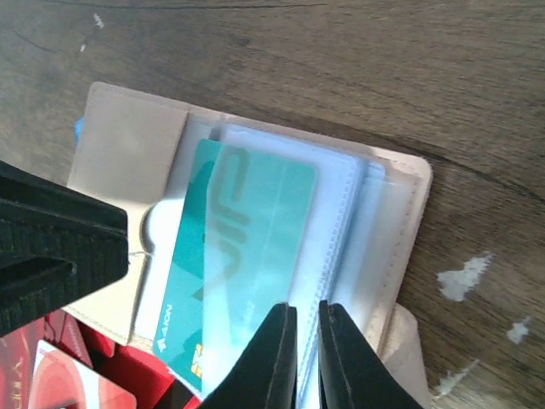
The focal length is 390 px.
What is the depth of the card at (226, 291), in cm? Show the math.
Actual span ≈ 8.5 cm
Edge pixels: (202, 393), (260, 152)
Apparent span = sqrt((260 - 202)^2 + (393 - 152)^2) = 248 px
Depth = focal length * actual span / apparent span = 390 * 8.5 / 248 = 13.4 cm
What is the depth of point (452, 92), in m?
0.107
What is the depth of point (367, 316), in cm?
10.8
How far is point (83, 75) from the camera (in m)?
0.228
